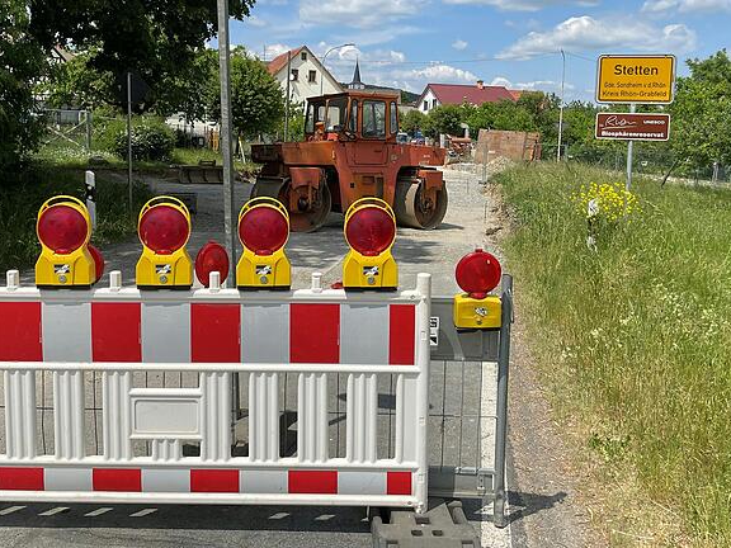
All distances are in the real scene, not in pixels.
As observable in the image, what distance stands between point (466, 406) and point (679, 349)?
5.00 feet

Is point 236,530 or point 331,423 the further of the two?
point 331,423

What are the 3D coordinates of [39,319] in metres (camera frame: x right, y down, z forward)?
(-1.38, 0.19, 3.51)

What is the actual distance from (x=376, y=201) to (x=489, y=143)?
47.3 m

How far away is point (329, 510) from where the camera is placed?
4.18 metres

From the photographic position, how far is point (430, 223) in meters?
17.8

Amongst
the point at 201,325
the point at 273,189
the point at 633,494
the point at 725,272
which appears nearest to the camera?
the point at 201,325

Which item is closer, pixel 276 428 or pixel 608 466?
pixel 276 428

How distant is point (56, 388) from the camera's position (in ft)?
11.7

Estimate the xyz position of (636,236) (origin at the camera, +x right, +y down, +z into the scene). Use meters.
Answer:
(3.48, -0.48, 11.08)

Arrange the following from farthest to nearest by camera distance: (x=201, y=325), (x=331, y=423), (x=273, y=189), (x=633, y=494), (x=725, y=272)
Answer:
(x=273, y=189) > (x=725, y=272) > (x=331, y=423) > (x=633, y=494) > (x=201, y=325)

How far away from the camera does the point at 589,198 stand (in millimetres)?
11381

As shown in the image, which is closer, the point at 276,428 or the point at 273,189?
the point at 276,428

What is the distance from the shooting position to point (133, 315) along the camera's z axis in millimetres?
3534

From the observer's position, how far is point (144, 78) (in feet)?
56.3

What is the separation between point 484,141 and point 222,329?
47.1m

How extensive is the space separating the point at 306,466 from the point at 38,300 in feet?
4.43

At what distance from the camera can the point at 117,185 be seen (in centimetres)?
1865

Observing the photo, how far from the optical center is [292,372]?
3580 mm

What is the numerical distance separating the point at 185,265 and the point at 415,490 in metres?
1.39

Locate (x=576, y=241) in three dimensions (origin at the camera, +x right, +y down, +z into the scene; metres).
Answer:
(2.65, -0.41, 10.78)

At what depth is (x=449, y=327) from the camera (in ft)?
12.5

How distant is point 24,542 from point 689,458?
3.24 metres
